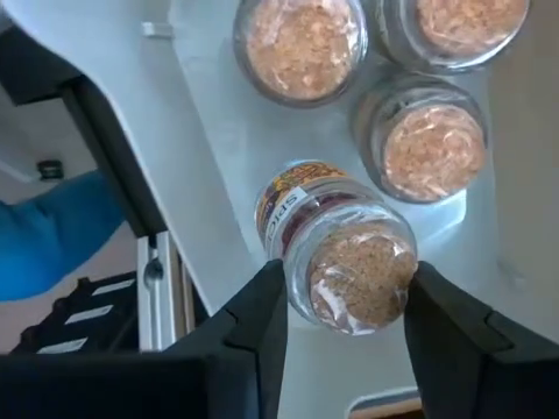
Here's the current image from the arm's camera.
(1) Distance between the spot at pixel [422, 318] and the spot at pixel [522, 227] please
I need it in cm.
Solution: 10.4 centimeters.
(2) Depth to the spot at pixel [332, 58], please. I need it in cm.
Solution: 11.1 centimeters.
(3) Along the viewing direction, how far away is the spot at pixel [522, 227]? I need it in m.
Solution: 0.154 meters.
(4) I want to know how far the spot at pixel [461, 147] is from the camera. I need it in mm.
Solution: 113 millimeters.
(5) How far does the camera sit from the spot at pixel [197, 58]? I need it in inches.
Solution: 6.4 inches.
